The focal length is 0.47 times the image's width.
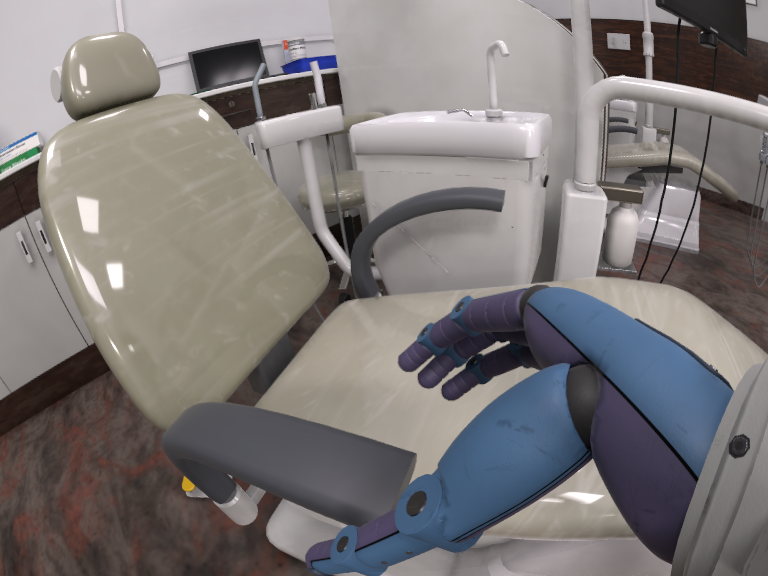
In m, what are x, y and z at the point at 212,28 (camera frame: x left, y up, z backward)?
(0.891, 1.348, -1.395)

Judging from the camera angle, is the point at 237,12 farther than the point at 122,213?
Yes

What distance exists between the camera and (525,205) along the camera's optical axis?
0.671m

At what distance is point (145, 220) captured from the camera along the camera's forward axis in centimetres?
45.9

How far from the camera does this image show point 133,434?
3.038ft

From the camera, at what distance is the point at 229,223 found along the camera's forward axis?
0.589 meters

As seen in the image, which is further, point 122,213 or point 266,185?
point 266,185

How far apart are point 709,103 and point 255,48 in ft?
6.318

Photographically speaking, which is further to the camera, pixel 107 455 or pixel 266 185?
pixel 107 455

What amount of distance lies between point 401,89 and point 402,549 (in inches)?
56.88

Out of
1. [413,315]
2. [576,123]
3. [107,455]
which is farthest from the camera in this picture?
[107,455]

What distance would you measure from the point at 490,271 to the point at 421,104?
788 millimetres

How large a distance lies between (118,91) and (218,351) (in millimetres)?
482

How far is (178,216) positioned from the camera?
19.99 inches

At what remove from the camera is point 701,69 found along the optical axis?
161.1 cm

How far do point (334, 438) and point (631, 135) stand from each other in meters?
2.525

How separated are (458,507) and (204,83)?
1940 millimetres

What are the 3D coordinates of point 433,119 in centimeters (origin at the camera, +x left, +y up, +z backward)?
(-13.4, 45.6, -90.1)

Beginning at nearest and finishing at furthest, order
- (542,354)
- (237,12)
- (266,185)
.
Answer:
(542,354) → (266,185) → (237,12)

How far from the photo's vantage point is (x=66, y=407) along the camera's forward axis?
102.3 cm

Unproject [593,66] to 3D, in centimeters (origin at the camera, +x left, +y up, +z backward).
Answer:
(-55.6, 58.8, -72.3)

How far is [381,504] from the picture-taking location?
0.581ft

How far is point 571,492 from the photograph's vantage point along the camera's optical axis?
10.20 inches
